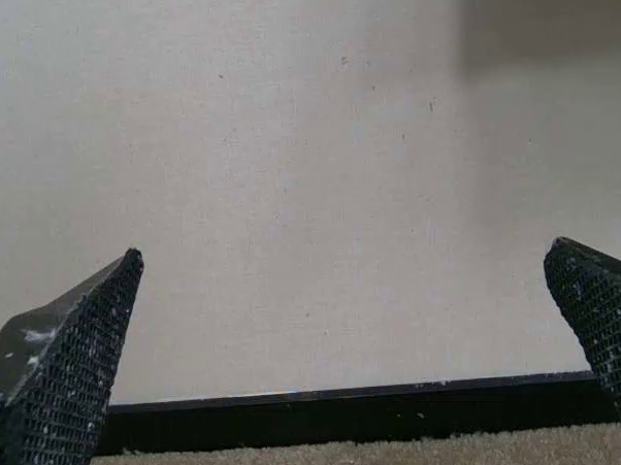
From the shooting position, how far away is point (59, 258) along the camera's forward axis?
0.513 meters

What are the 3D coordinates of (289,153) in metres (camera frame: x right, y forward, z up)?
(-0.020, 0.468, 0.055)

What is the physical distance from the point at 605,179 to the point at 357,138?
233mm

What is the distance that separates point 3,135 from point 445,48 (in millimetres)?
412

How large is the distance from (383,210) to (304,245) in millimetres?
81

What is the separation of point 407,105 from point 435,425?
0.278 metres

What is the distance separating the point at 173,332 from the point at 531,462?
0.395 metres

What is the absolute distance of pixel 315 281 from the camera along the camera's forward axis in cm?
51.5

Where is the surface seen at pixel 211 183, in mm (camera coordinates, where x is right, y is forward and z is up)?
(-94, 480, 35)

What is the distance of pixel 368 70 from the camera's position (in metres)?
0.440

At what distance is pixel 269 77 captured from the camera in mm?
445

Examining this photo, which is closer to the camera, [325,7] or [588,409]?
[325,7]

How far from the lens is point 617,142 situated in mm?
456

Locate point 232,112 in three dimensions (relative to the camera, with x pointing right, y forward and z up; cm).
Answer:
(-7.1, 45.6, 8.2)

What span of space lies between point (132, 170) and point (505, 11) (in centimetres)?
35.2

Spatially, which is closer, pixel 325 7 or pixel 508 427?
pixel 325 7

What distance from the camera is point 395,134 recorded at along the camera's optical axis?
459 millimetres

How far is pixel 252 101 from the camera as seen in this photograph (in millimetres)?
452

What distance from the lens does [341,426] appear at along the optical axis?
1.872 feet

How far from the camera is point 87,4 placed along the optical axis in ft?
1.399

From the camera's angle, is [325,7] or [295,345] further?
[295,345]
